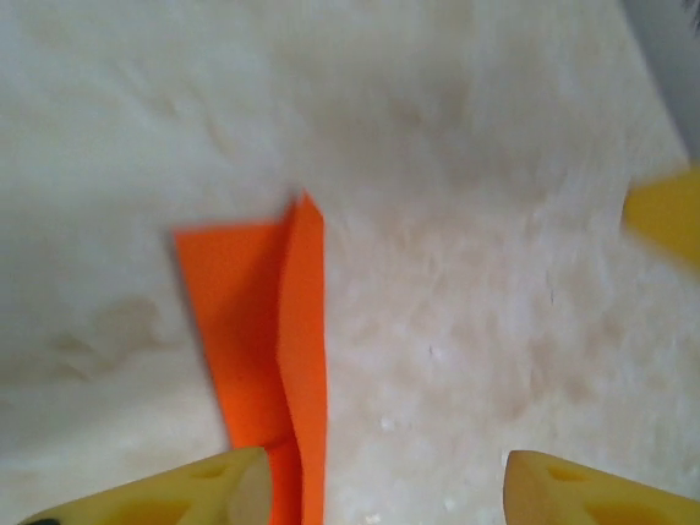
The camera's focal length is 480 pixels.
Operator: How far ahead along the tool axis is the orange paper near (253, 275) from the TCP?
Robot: 5.2 in
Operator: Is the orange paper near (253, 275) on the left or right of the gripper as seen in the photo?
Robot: Left
